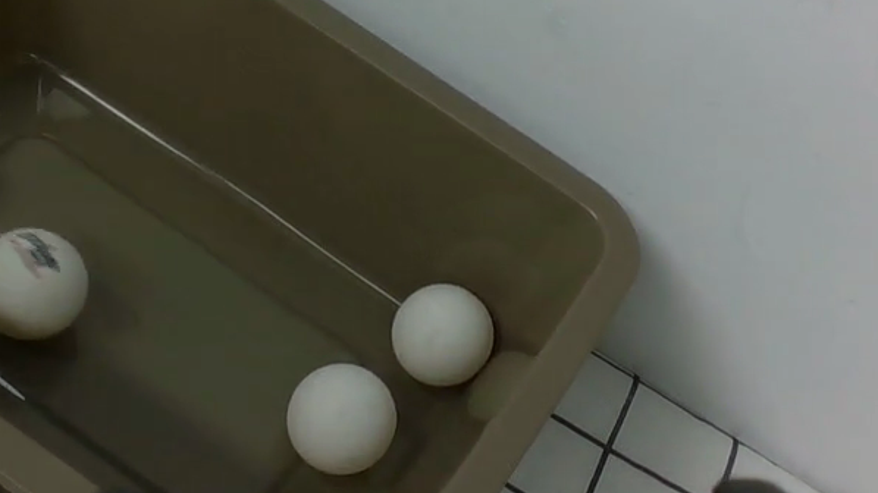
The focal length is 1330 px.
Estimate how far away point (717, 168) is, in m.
0.493
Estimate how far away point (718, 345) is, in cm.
54.8
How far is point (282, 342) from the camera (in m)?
0.532
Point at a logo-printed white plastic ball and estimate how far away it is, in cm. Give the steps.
Position in the image: (30, 282)
Edges: (29, 228), (29, 339)
Size in the image = 339 - 228 = 111 px
True size ≈ 4.1 cm
Depth = focal length × true size / size in the image = 1330 × 4.1 / 111 = 49.1 cm
